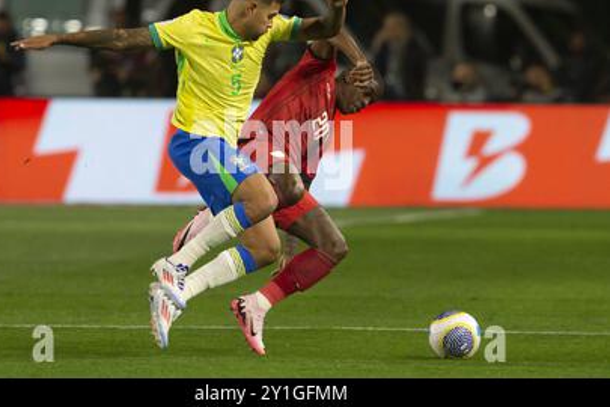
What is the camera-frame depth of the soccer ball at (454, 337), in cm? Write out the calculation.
Edge pixels: (427, 334), (481, 334)
Real size across the line of sight ≈ 29.6 cm
Apparent size = 481 − 427 = 54 px
Focal length ≈ 2090 px
Distance = focal length × real size / apparent size = 2090 × 29.6 / 54 = 1145.6 cm
